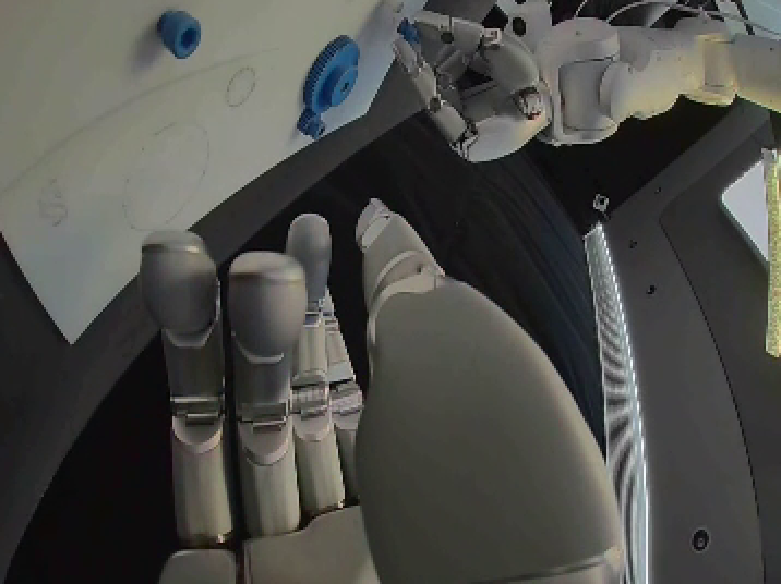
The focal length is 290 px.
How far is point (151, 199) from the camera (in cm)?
13.4
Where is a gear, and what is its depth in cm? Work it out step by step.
Location: (332, 75)
Edges: (303, 134), (350, 41)
Span in the image = √((350 − 303)² + (134 − 41)²) = 104 px
Real span ≈ 7.7 cm
Depth = focal length × real span / span in the image = 290 × 7.7 / 104 = 21.5 cm
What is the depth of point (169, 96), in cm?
10.1
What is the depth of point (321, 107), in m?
0.22
